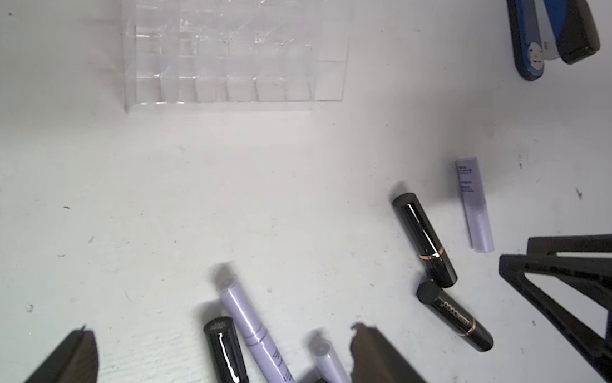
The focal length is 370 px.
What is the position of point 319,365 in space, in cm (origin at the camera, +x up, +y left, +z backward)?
(-11.4, -0.5, -29.6)

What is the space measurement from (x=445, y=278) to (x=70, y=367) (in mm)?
325

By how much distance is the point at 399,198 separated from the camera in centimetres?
34.6

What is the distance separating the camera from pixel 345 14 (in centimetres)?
32.1

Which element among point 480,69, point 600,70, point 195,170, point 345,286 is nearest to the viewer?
point 195,170

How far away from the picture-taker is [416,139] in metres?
0.37

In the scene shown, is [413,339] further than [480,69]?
No

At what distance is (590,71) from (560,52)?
14.7 cm

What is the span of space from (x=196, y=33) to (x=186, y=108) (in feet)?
0.17

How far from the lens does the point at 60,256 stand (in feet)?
0.66

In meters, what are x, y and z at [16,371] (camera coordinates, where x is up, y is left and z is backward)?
(-0.093, 0.159, -0.192)

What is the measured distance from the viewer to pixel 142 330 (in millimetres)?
231

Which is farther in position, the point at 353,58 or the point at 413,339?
the point at 413,339

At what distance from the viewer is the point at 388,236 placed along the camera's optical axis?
1.133 feet

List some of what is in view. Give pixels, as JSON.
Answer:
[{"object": "clear gridded organizer", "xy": [237, 2]}]

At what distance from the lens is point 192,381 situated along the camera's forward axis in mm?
250

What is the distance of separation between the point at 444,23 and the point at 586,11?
0.464 feet

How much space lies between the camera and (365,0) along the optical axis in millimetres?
333
